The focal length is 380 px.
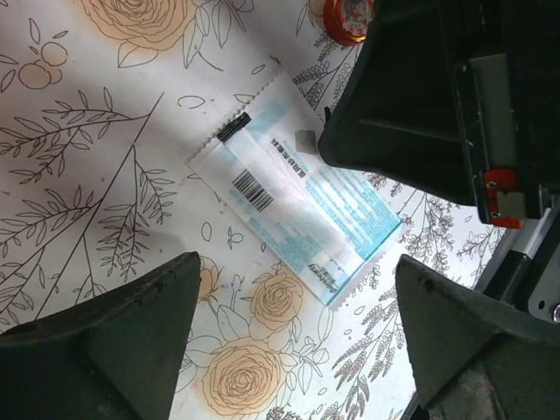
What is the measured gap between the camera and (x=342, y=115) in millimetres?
148

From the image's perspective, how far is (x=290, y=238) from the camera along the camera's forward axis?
0.586 ft

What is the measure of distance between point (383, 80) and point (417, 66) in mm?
14

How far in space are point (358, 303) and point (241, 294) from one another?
2.57 inches

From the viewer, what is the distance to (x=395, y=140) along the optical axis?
0.14 metres

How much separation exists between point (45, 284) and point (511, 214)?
0.535ft

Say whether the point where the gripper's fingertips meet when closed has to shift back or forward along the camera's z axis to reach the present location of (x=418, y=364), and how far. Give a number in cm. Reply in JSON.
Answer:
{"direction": "back", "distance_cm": 3.4}

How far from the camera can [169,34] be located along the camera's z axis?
0.498ft

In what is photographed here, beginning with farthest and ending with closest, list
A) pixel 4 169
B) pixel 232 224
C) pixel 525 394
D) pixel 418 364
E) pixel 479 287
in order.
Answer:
pixel 479 287
pixel 232 224
pixel 4 169
pixel 418 364
pixel 525 394

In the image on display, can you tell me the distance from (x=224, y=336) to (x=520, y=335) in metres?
0.14

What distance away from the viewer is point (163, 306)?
0.361 feet

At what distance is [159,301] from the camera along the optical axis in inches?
4.26

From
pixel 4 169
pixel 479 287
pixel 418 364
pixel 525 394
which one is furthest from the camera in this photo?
pixel 479 287

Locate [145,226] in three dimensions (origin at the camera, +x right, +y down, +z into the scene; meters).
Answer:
(-0.055, 0.007, 0.159)

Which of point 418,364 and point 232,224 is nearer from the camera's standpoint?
point 418,364

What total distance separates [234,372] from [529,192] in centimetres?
14.9

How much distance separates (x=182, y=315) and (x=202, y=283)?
0.138ft

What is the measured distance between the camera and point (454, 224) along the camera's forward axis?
0.708 feet

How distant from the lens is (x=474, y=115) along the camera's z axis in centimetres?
8.8

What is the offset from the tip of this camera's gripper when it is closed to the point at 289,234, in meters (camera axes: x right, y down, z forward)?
(-0.001, -0.009, 0.029)

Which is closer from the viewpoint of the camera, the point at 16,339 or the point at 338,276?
the point at 16,339

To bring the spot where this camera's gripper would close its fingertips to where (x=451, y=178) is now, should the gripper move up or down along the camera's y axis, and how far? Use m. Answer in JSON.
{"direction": "up", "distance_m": 0.031}

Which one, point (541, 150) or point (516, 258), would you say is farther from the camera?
point (516, 258)

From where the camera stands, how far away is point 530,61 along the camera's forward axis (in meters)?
0.07

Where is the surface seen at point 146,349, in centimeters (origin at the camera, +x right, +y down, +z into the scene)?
(-3.5, 3.7, 10.0)

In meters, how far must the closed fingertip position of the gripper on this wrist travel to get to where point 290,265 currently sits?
0.03

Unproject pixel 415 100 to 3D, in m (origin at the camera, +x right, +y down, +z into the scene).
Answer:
(0.045, -0.037, 0.124)
